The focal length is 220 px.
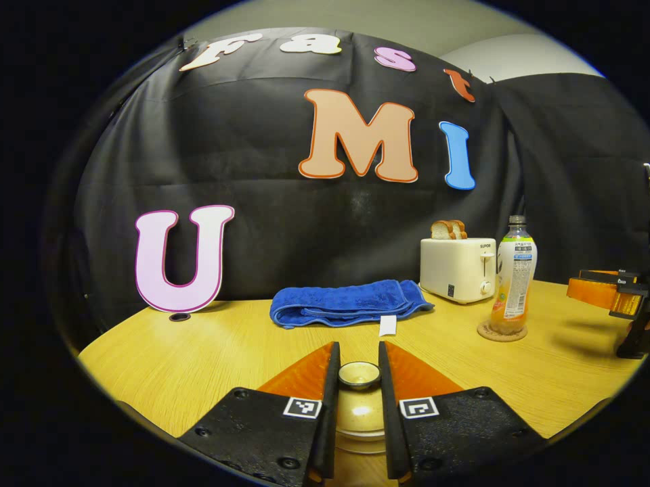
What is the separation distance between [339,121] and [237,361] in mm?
633

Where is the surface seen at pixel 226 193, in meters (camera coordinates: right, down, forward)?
(-0.262, -0.146, 0.513)

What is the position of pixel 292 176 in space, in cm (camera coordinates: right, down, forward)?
(-8.8, -19.0, 52.4)

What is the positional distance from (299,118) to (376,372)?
0.618 metres

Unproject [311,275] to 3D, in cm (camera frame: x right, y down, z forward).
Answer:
(-3.8, 9.9, 58.5)

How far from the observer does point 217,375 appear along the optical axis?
0.216 metres

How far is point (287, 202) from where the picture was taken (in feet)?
1.761

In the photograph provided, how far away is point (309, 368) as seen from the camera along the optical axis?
0.110m

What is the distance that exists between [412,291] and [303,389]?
471 mm

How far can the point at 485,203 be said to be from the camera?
1.939 ft

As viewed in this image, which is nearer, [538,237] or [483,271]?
[483,271]

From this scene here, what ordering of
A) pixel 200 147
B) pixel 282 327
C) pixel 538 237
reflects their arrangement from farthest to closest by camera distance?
pixel 538 237, pixel 200 147, pixel 282 327

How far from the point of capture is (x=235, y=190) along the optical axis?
0.515 metres

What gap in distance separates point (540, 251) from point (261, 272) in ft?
3.515

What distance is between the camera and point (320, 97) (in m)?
0.481

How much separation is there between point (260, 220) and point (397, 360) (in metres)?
0.496

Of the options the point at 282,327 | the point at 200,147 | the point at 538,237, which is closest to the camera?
the point at 282,327

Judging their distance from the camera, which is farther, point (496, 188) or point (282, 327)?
point (496, 188)

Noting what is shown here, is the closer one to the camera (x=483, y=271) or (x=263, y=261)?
(x=483, y=271)

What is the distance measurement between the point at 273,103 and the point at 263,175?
9.65 inches

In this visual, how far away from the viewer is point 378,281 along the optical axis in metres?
0.600

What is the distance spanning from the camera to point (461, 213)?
59.5 cm

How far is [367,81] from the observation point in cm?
50.1
